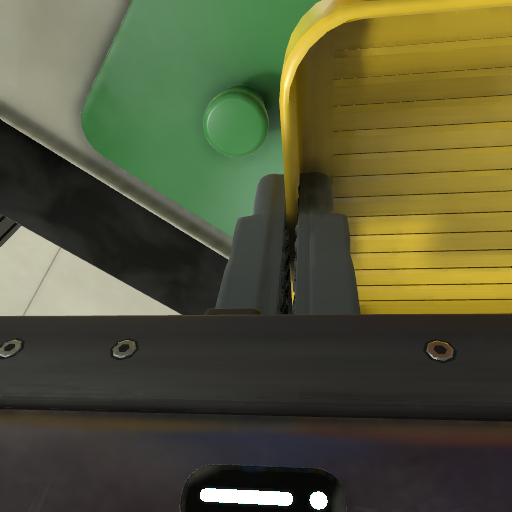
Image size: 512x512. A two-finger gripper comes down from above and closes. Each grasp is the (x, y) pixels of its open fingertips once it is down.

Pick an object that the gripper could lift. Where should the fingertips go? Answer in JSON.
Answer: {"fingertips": [[189, 91], [290, 133]]}

